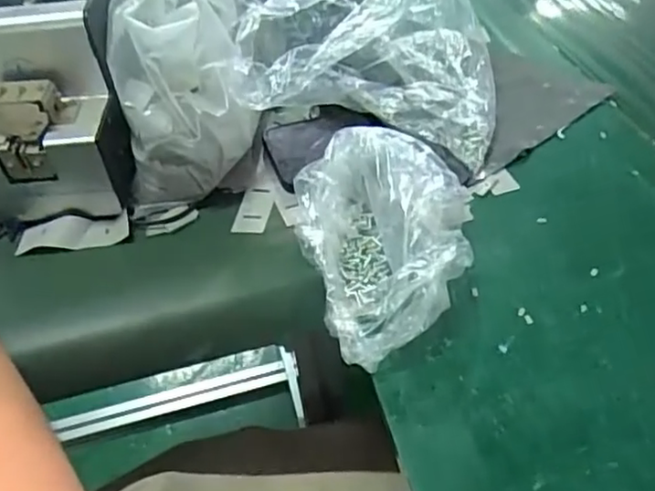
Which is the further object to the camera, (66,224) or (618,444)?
(66,224)

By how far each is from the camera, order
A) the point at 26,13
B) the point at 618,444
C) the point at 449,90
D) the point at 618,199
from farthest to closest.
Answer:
the point at 449,90 → the point at 618,199 → the point at 26,13 → the point at 618,444

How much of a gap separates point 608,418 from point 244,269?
249 mm

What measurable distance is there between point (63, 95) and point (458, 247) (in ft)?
1.018

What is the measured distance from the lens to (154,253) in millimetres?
477

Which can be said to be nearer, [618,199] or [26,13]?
[26,13]

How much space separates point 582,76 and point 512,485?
1.308ft

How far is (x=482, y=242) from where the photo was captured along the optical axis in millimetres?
471

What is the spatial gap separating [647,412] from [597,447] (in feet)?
0.130

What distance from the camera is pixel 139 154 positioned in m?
0.475

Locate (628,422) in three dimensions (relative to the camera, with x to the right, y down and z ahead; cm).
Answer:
(16.9, 9.9, 37.4)

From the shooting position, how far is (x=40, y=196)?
484 millimetres

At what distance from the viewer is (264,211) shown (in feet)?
1.624

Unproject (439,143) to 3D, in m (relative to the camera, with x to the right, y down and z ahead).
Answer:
(0.089, -0.083, 0.515)

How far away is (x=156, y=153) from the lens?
18.28 inches

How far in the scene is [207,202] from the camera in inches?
19.63

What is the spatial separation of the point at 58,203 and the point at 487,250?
0.325 metres

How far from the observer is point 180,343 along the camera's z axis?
438 mm

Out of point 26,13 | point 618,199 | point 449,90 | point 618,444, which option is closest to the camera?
point 618,444

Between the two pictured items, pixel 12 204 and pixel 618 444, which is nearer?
pixel 618 444

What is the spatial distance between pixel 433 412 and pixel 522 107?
0.303 m

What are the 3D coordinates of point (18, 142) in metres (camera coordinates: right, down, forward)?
(-0.222, -0.074, 0.451)

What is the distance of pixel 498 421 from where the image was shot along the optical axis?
37.8 cm
